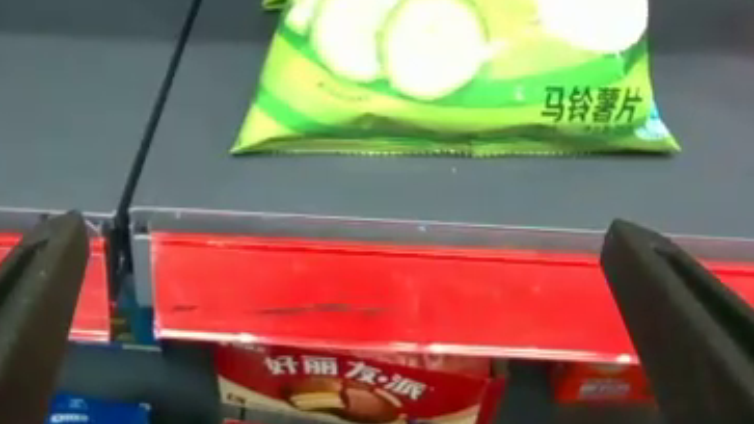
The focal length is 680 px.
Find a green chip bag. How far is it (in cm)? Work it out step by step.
Position in the image: (449, 19)
Endpoints: (281, 19), (647, 19)
Span in the image = 647 - 281 = 366 px
Physical span ≈ 13.3 cm
Depth = focal length * physical span / span in the image = 680 * 13.3 / 366 = 24.7 cm
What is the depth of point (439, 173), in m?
0.27
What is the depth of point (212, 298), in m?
0.26
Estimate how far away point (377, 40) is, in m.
0.25
